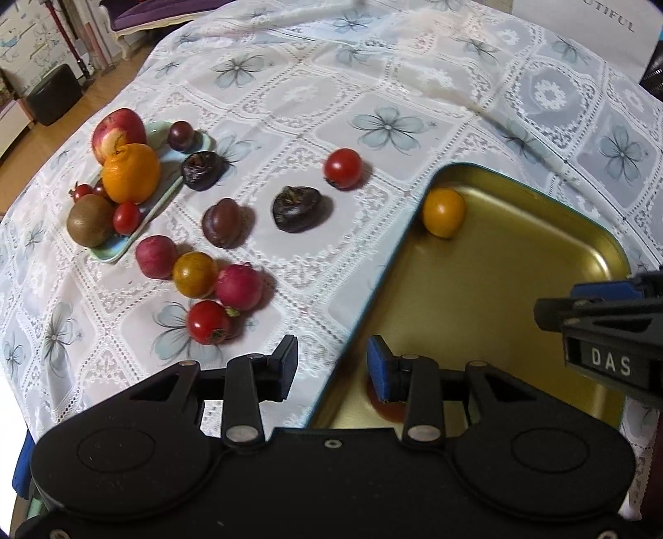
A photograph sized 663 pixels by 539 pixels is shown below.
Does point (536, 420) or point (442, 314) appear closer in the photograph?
point (536, 420)

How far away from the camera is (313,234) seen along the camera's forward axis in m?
0.250

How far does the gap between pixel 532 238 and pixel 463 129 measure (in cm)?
14.4

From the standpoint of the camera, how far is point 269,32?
483 mm

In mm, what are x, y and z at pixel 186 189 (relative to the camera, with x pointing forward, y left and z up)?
(296, 159, 87)

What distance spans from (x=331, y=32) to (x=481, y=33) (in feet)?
0.868

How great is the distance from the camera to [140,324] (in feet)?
0.734

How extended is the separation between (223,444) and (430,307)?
0.190 m

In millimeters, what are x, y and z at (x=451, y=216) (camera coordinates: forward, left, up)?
(221, -88, 41)

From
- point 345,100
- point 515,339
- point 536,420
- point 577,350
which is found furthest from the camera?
point 345,100

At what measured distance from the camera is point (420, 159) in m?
0.282

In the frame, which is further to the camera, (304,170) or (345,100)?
(345,100)

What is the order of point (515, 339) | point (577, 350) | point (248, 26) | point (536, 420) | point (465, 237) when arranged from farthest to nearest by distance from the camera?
point (248, 26), point (465, 237), point (515, 339), point (577, 350), point (536, 420)

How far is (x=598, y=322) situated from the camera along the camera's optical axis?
7.7 centimetres

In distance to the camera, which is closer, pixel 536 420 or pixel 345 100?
pixel 536 420

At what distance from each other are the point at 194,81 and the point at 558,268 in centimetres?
50.5

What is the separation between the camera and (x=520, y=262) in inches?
9.04

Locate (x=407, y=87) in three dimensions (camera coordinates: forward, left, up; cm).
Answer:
(33.7, -9.2, 23.3)

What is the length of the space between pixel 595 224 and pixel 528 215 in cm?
7.0

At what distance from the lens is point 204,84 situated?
0.361 meters

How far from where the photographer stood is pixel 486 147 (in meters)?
0.285

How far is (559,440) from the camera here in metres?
0.047

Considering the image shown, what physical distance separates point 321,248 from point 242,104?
0.809 ft
